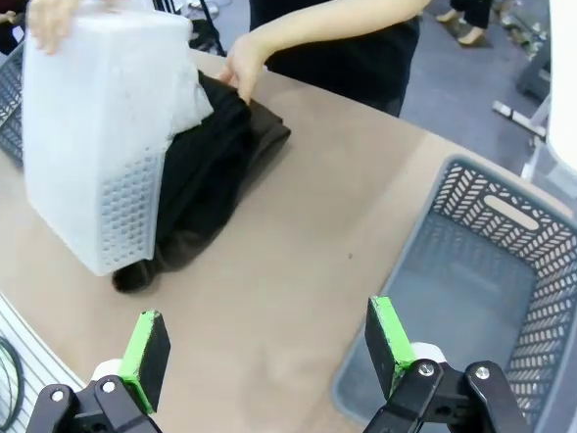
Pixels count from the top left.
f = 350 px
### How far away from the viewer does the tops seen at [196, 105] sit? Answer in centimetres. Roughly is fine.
40 centimetres

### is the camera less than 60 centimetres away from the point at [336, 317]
yes

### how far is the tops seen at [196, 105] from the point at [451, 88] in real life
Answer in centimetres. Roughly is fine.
180 centimetres

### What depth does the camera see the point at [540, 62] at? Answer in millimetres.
1592 millimetres

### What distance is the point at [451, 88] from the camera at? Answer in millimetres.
1767 millimetres

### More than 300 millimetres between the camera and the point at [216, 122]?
yes

